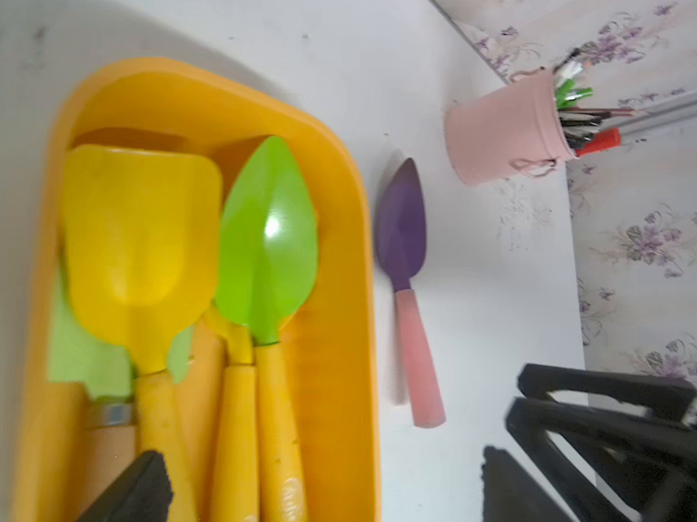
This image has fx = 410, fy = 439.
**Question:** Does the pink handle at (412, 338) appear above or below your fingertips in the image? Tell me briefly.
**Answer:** The pink handle at (412, 338) appears above the fingertips in the image.

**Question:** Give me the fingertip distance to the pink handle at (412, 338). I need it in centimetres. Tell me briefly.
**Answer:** About 26.1 cm straight-line.

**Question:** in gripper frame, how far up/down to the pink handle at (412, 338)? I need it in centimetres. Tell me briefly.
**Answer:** Shift 14.0 cm down.

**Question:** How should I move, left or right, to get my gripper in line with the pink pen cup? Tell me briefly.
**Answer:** From what I can see, right.

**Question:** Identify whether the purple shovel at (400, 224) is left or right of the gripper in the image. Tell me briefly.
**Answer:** Right, no doubt.

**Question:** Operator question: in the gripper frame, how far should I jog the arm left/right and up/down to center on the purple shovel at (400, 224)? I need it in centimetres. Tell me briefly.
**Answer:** Move 6.0 cm to the right and 7.4 cm down.

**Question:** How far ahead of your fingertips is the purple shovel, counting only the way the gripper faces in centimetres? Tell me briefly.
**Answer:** About 27.9 cm.

